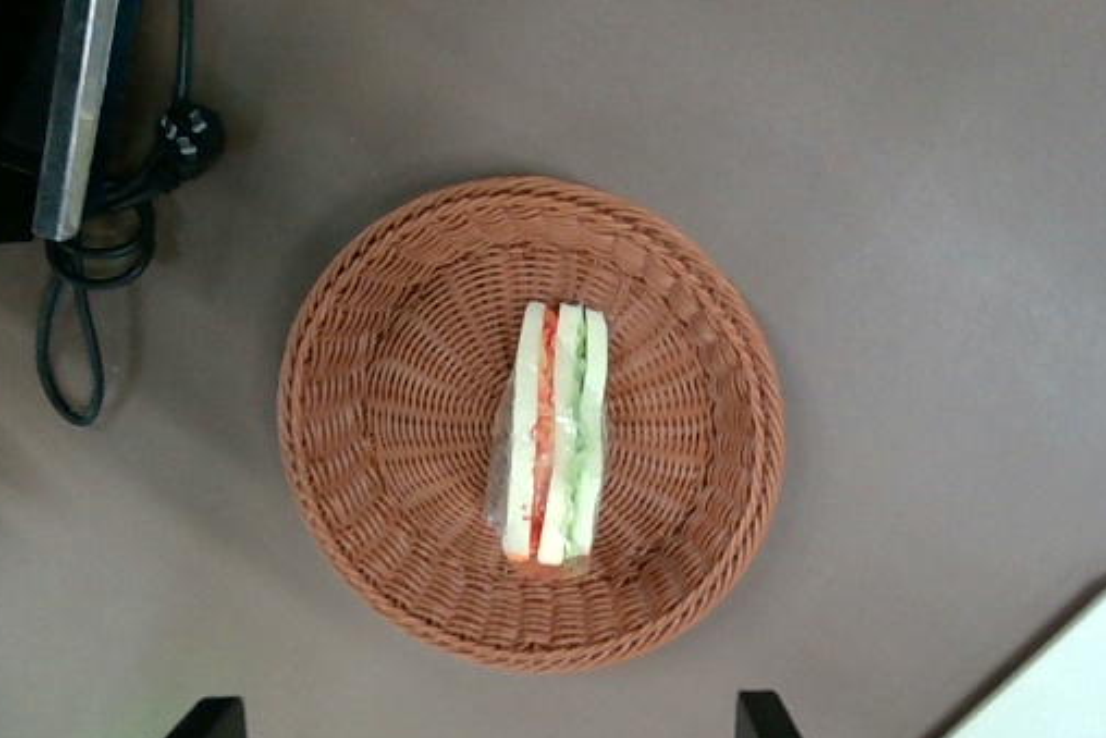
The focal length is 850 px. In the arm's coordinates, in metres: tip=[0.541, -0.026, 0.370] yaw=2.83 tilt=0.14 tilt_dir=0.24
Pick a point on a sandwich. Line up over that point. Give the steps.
Sandwich: at (554, 440)
Where the gripper would land: (646, 376)
Error right in the image ≈ -0.044 m
Error up in the image ≈ -0.023 m
Image right, in the arm's axes = (cos(yaw), sin(yaw)) = (cos(2.83), sin(2.83)) = (-0.952, 0.307)
Image up, in the arm's axes = (-sin(yaw), cos(yaw)) = (-0.307, -0.952)
Move = error right * image right + error up * image up = -0.044 * (-0.952, 0.307) + (-0.023) * (-0.307, -0.952) = (0.049, 0.008) m
Target = tip + move = (0.541, -0.026) + (0.049, 0.008) = (0.590, -0.018) m
Length of the move = sqrt(0.049^2 + 0.008^2) = 0.050 m
Already lined up (within 0.02 m)? 0.050 >= 0.02, so no
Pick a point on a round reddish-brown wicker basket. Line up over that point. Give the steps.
Round reddish-brown wicker basket: at (358, 525)
Where the gripper would land: (646, 376)
Error right in the image ≈ -0.180 m
Error up in the image ≈ -0.096 m
Image right, in the arm's axes = (cos(yaw), sin(yaw)) = (cos(2.83), sin(2.83)) = (-0.952, 0.307)
Image up, in the arm's axes = (-sin(yaw), cos(yaw)) = (-0.307, -0.952)
Move = error right * image right + error up * image up = -0.180 * (-0.952, 0.307) + (-0.096) * (-0.307, -0.952) = (0.201, 0.036) m
Target = tip + move = (0.541, -0.026) + (0.201, 0.036) = (0.742, 0.010) m
Length of the move = sqrt(0.201^2 + 0.036^2) = 0.204 m
Already lined up (within 0.02 m)? 0.204 >= 0.02, so no
